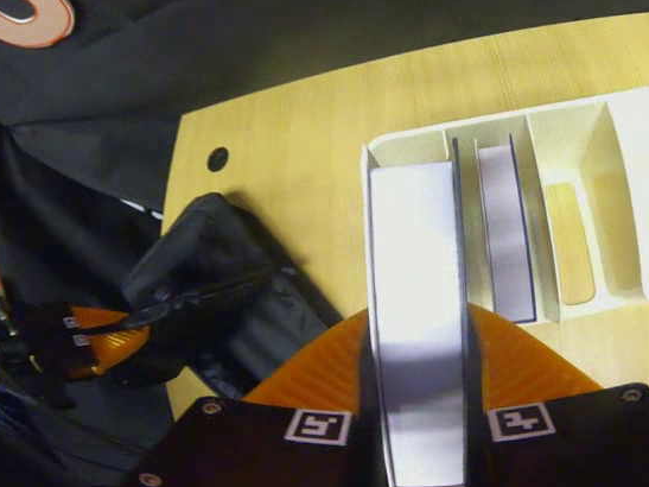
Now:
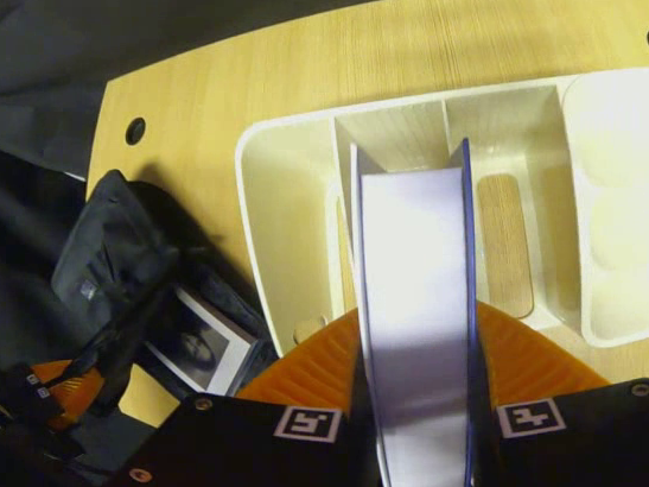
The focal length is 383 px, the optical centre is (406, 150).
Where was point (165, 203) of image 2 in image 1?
[255, 224]
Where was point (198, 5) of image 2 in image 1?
[290, 44]
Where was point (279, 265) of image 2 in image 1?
hidden
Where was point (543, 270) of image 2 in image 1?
[602, 261]
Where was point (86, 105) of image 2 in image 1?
[158, 136]
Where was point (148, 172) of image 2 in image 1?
[234, 197]
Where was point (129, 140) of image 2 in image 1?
[211, 168]
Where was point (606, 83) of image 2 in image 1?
[641, 97]
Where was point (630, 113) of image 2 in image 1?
out of view
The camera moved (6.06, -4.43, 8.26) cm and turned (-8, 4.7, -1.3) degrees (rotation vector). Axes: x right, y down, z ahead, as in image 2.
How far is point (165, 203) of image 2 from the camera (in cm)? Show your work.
Match in image 1: (255, 224)
Lens distortion: too large to triangulate
Estimated depth ≈ 47.0 cm
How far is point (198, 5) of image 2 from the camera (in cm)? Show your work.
Match in image 1: (290, 44)
Lens distortion: too large to triangulate
Estimated depth ≈ 42.5 cm
